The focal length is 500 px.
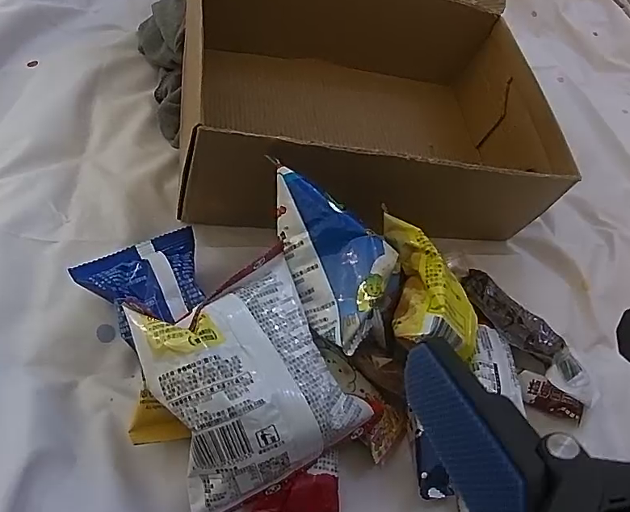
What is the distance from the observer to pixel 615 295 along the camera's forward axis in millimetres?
378

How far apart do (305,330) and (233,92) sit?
238 mm

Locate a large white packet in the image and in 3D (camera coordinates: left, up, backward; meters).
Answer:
(256,390), at (0.022, -0.055, -0.197)

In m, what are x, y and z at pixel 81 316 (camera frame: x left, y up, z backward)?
(0.127, -0.036, -0.254)

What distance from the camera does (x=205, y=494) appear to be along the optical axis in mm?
193

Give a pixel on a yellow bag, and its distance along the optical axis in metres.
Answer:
(430,297), 0.249 metres

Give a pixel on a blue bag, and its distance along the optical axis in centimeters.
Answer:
(333, 257), 25.1 centimeters

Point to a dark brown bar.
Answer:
(510, 317)

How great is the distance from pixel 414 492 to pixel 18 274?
25.2 centimetres

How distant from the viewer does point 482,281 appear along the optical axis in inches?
13.13

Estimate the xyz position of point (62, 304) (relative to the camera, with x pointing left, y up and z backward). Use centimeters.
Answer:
(13.9, -3.0, -25.3)

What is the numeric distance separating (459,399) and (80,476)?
0.589 ft

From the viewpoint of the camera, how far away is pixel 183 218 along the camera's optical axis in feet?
1.035

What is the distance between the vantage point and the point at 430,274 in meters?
0.257

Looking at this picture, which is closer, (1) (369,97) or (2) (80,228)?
(2) (80,228)

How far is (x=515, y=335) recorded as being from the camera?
11.96 inches

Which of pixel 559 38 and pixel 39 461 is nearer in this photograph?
pixel 39 461

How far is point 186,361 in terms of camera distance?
0.193 m

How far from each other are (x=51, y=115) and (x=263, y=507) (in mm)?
326

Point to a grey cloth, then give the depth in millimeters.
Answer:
(167, 59), 406 millimeters

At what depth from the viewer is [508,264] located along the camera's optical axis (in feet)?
1.240

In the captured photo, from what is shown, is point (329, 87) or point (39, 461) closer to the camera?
point (39, 461)
